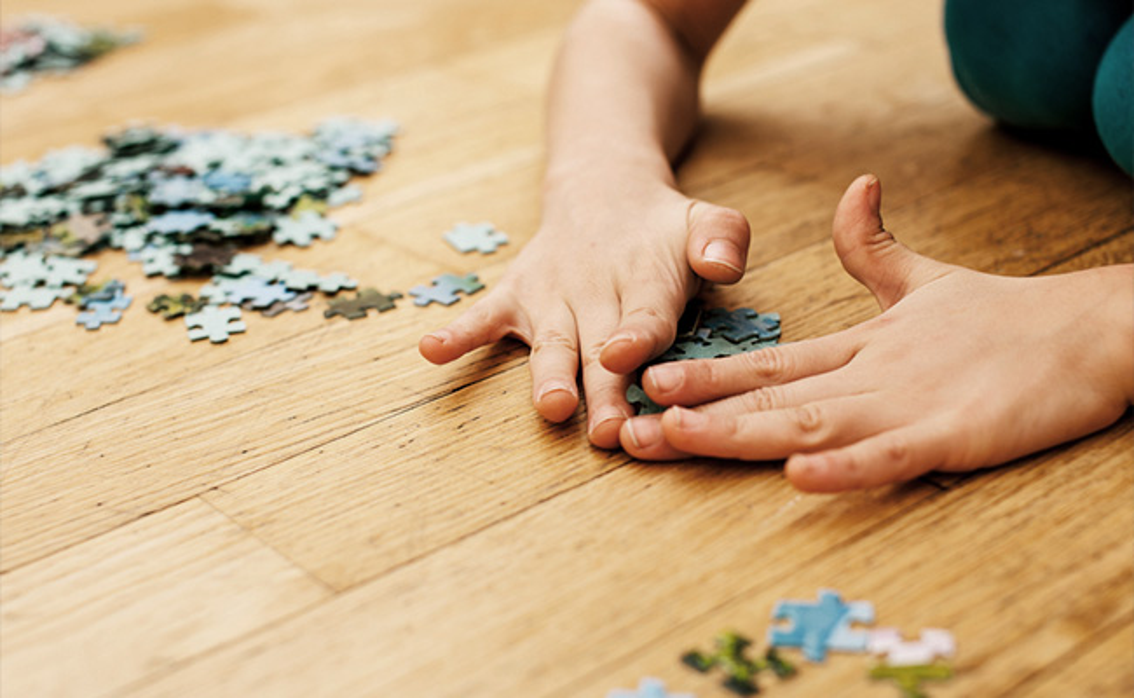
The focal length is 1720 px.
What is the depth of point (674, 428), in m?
0.470
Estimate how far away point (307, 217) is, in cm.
63.0
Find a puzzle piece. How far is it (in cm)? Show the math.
Position in the image: (822, 625)
Edges: (768, 630), (873, 622)
Apparent size = √((873 − 768)² + (630 − 622)²) = 105 px
True size ≈ 2.6 cm
Distance from the camera = focal length × true size ÷ apparent size = 1720 × 2.6 ÷ 105 = 42.6 cm
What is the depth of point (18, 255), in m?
0.613
